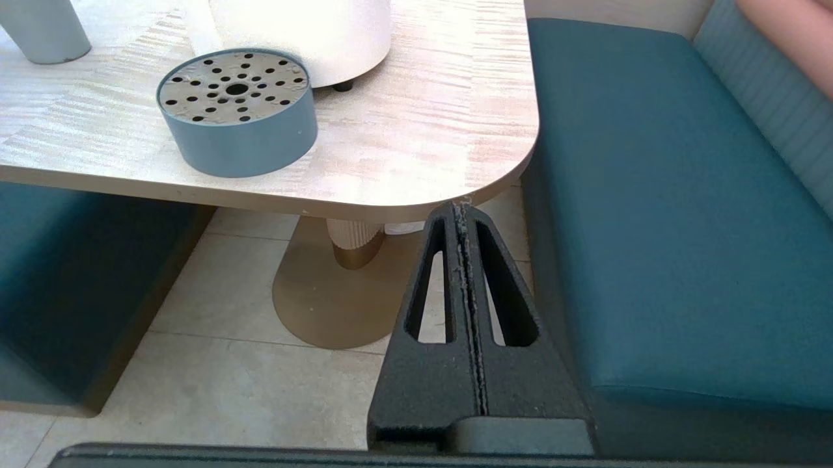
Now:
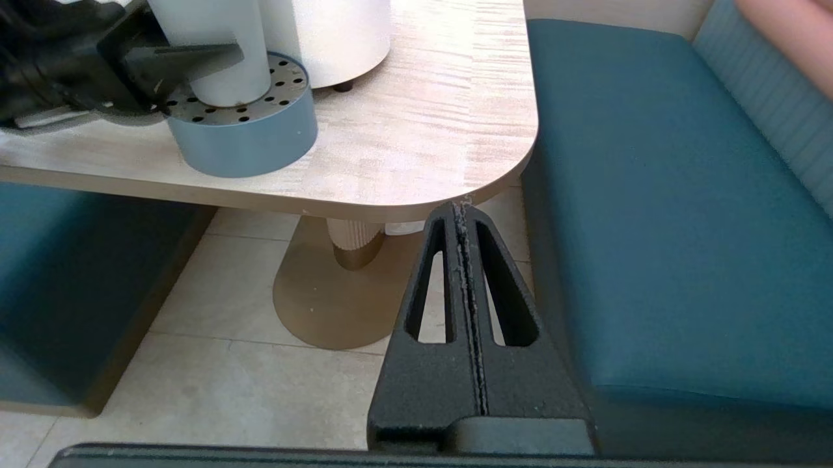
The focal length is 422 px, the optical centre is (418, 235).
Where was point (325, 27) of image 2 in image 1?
[325, 26]
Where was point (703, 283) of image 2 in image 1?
[704, 284]
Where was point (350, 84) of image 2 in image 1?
[350, 84]
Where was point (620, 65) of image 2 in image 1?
[620, 65]
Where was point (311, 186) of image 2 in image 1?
[310, 186]
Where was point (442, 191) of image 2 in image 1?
[443, 191]
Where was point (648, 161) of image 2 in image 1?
[648, 161]
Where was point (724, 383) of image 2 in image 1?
[724, 383]
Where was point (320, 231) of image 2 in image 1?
[320, 230]
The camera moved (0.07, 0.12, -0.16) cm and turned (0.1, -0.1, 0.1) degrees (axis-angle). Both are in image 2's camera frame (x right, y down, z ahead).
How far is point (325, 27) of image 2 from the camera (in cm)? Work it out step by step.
Same point in image 1: (325, 26)
Lens distortion: small
Without the rotation = (325, 26) rotated by (-0.1, 0.1, -0.1) degrees = (325, 27)
Parallax in x = 325 - 325 = 0 px, too small to triangulate
Depth ≈ 37.1 cm
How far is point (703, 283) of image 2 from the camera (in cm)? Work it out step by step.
Same point in image 1: (704, 284)
Lens distortion: small
Without the rotation = (704, 284) rotated by (-0.1, 0.1, -0.1) degrees = (705, 284)
Parallax in x = 705 - 703 = 2 px, too small to triangulate
Depth ≈ 62.9 cm
